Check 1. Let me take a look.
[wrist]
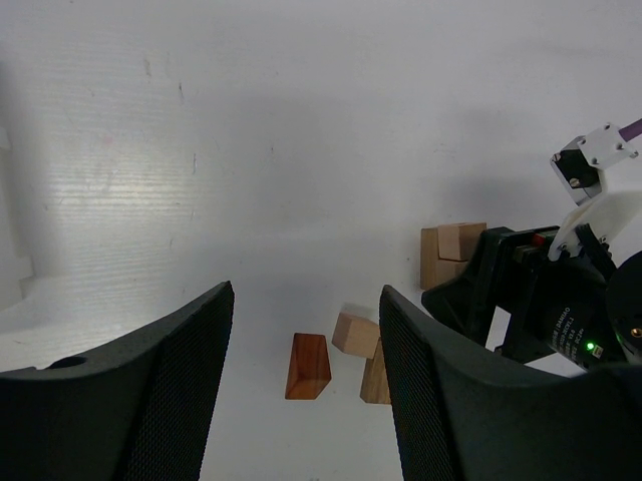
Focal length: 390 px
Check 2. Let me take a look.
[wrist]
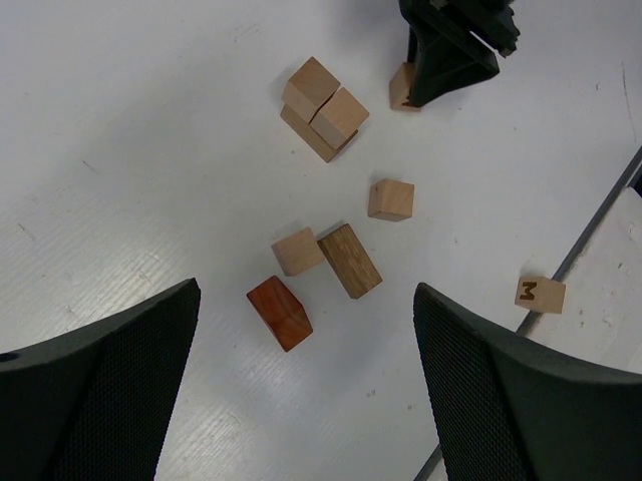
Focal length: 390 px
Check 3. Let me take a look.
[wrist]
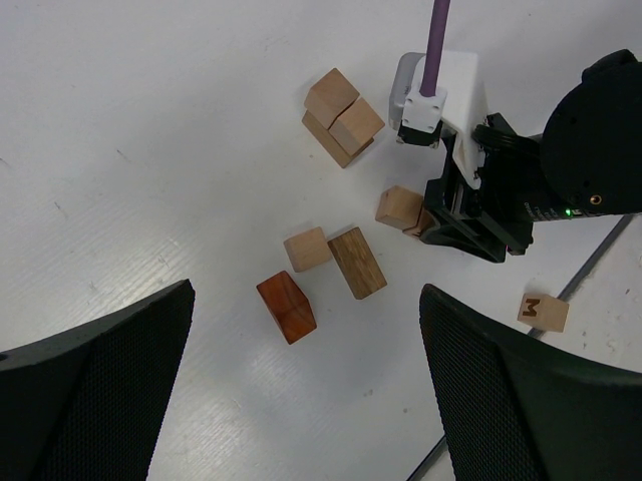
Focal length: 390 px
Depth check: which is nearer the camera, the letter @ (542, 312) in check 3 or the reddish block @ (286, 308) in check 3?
the reddish block

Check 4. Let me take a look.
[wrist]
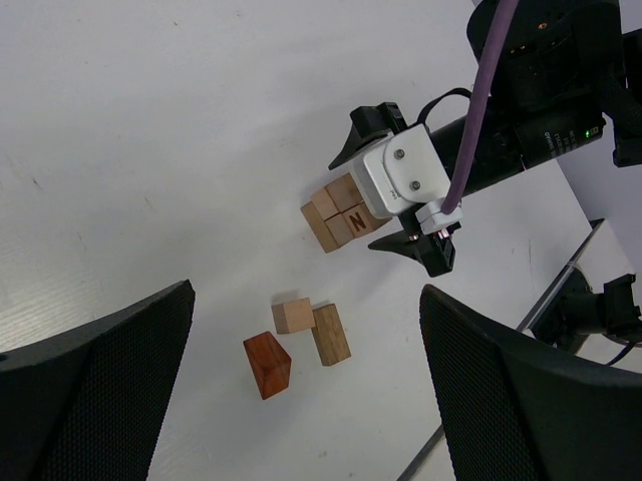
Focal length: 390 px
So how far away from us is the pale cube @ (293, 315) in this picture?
378 mm

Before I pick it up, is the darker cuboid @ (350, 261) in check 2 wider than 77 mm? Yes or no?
no

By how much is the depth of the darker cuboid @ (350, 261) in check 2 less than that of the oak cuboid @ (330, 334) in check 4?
74 mm

